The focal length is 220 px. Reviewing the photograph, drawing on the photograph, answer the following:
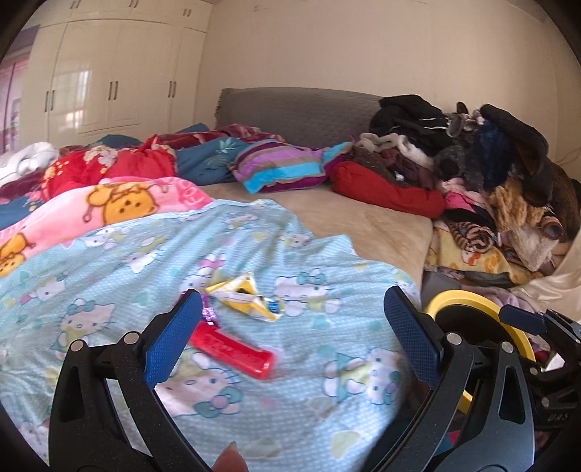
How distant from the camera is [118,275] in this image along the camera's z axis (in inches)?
10.93

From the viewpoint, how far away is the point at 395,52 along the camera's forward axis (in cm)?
116.8

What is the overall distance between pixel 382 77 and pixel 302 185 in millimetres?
1293

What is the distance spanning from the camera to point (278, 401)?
174mm

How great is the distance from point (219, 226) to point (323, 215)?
0.32 m

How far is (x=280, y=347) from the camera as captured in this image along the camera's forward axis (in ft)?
0.79

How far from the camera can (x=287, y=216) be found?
598 millimetres

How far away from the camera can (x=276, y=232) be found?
483 millimetres

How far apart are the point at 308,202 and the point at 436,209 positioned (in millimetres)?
563

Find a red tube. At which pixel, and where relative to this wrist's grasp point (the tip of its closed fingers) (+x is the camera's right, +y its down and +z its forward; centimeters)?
[232,350], offset (-5.9, 8.8, 7.1)

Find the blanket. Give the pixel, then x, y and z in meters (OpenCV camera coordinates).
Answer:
(109,254), at (-0.347, 0.045, 0.324)

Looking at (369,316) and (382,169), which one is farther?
(382,169)

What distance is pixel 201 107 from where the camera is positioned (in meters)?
2.43

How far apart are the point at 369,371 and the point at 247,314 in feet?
0.57

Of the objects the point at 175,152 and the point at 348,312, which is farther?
the point at 175,152

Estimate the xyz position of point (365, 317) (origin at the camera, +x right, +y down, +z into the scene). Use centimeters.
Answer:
(11.0, 12.5, 29.5)

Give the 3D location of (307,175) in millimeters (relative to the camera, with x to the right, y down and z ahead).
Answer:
(64, -214, 843)

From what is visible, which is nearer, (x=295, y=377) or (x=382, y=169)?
(x=295, y=377)

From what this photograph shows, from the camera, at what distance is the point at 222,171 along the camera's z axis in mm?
868
